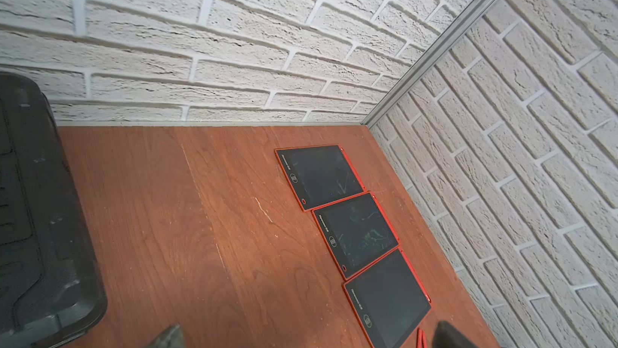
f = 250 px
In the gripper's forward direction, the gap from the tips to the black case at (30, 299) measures 0.082 metres.
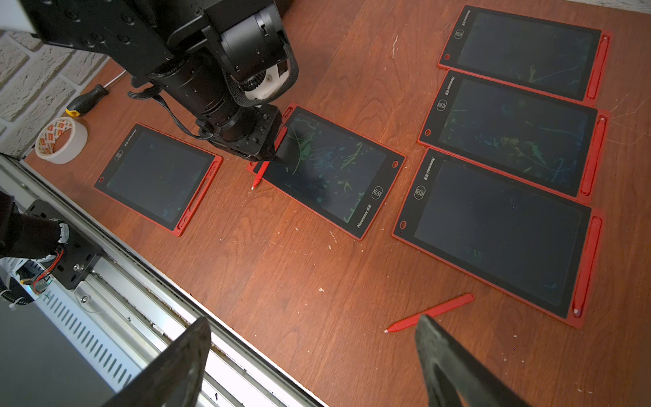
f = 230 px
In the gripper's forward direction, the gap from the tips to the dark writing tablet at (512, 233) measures 0.189 metres.
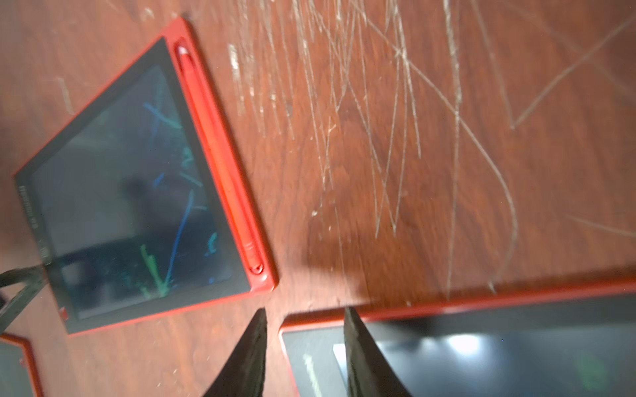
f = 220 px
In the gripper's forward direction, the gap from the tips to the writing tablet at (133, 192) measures 0.065 metres.
